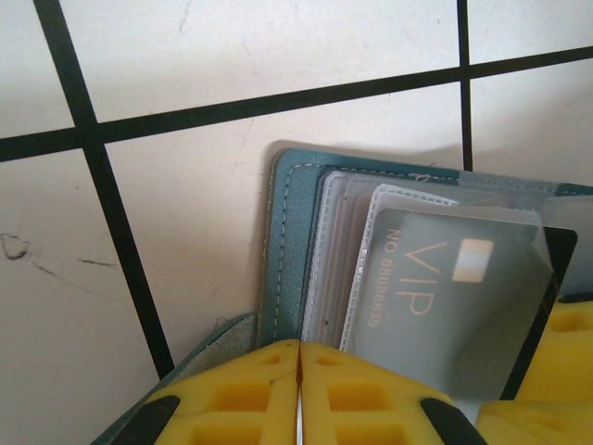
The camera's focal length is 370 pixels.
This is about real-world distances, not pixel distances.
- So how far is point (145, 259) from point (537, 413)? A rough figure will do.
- 9 centimetres
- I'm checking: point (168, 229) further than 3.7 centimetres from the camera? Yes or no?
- yes
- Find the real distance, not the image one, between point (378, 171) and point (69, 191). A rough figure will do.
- 7 centimetres
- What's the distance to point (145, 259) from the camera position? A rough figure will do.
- 8 centimetres
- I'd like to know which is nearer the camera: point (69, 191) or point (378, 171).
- point (69, 191)
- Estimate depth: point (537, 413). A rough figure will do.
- 8 centimetres
